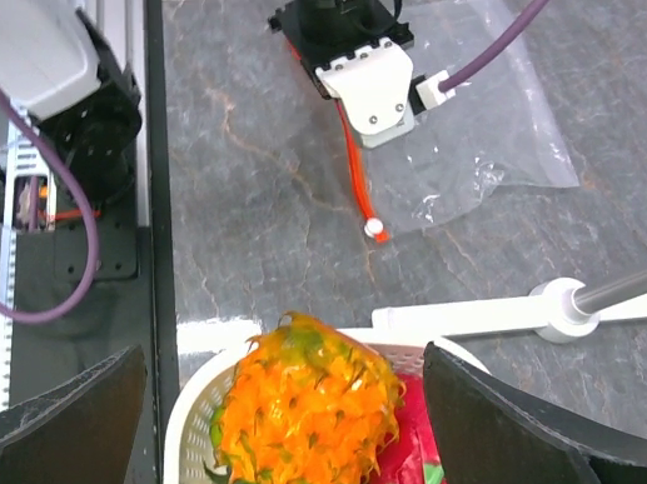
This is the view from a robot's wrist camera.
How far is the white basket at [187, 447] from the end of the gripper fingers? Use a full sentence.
The distance separating the white basket from the fingertips is 21.2 cm.

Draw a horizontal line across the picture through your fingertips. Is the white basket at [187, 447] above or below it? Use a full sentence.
The white basket at [187, 447] appears below the fingertips in the picture.

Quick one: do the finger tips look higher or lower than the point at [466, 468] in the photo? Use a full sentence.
In the photo, the finger tips appear higher than the point at [466, 468].

